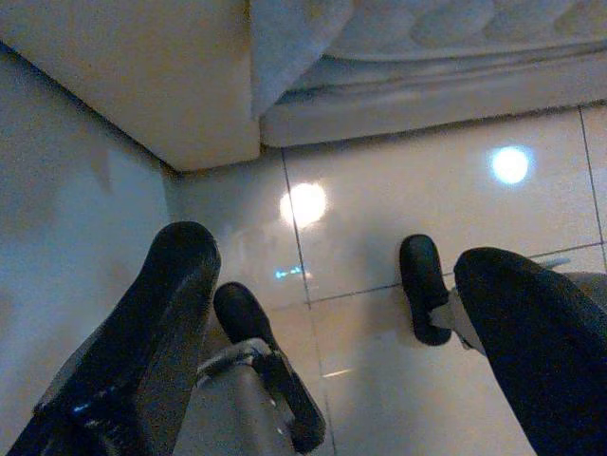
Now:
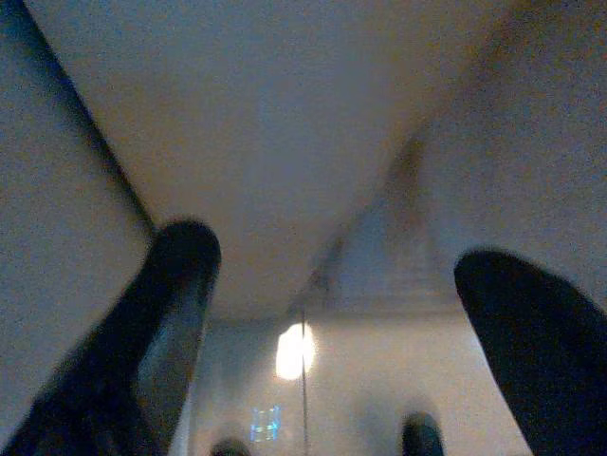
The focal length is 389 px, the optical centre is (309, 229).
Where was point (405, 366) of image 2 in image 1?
[401, 192]
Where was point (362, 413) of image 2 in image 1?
[359, 243]
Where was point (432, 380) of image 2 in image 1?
[430, 202]
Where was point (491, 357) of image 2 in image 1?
on the gripper
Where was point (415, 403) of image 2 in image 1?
[414, 227]
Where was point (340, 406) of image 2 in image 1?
[335, 239]
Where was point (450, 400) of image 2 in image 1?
[450, 219]
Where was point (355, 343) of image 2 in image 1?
[345, 175]
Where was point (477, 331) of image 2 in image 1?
on the gripper
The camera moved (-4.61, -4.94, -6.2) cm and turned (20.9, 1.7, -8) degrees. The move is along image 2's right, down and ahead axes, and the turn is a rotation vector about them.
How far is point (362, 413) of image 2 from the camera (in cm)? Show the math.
Match in image 1: (359, 243)
Lens distortion: small
Without the rotation = (359, 243) rotated by (-20.9, -1.7, 8) degrees = (338, 400)
Shift in x = 338 - 362 = -24 px
Pixels from centre = 338 - 309 = 29 px
Depth = (focal length * move right - pixels from centre * move ahead) / shift = (389 * (-4.61) - 29 * (-6.2)) / (-24) = (-1793.29 - (-179.8)) / (-24) = -1613.49 / (-24) = 67.2 cm
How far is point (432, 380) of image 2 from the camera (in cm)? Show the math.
Match in image 1: (430, 202)
Lens distortion: small
Without the rotation = (430, 202) rotated by (-20.9, -1.7, 8) degrees = (416, 364)
Shift in x = 416 - 432 = -16 px
Pixels from centre = 416 - 309 = 107 px
Depth = (focal length * move right - pixels from centre * move ahead) / shift = (389 * (-4.61) - 107 * (-6.2)) / (-16) = (-1793.29 - (-663.4)) / (-16) = -1129.89 / (-16) = 70.6 cm
